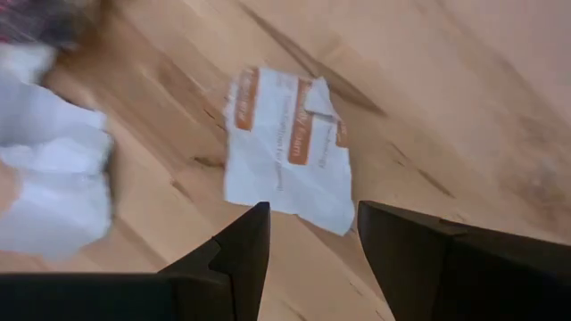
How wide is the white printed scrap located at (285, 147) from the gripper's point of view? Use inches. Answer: 3 in.
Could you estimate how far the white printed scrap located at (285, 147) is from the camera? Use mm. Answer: 151 mm.
